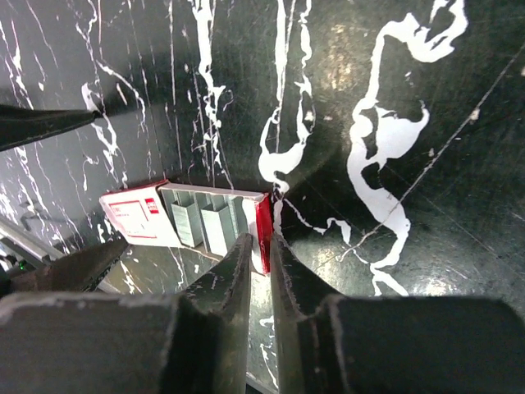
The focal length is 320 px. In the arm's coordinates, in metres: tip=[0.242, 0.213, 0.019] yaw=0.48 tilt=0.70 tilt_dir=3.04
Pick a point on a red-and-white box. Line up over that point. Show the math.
Red-and-white box: at (135, 209)
Spot straight below the gripper: (261, 242)
Error right in the picture ~ -0.090 m
Error up in the picture ~ -0.010 m, after correcting for the viewing angle (in raw pixels, the point is above the landing spot)
Picture right, in the arm's axes = (cos(yaw), sin(yaw)) = (cos(0.48), sin(0.48)) = (0.887, 0.462)
Picture up, in the arm's axes = (-sin(yaw), cos(yaw)) = (-0.462, 0.887)
Move = error right * picture right + error up * picture up = -0.090 * (0.887, 0.462) + (-0.010) * (-0.462, 0.887) = (-0.075, -0.050) m
Target = tip + move = (0.242, 0.213) + (-0.075, -0.050) = (0.167, 0.163) m
Distance to move = sqrt((-0.075)**2 + (-0.050)**2) = 0.090 m
Already lined up (within 0.02 m)? 0.090 >= 0.02, so no
